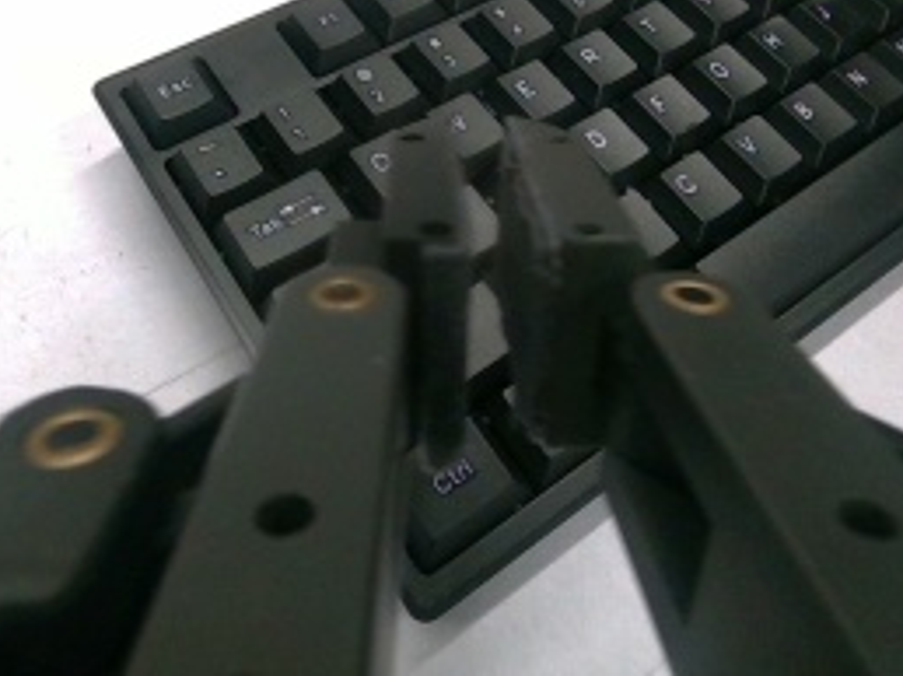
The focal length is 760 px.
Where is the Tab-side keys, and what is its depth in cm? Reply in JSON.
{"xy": [285, 218], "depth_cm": 14.6}
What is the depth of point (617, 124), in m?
0.162
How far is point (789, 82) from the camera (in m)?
0.176
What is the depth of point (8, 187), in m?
0.169
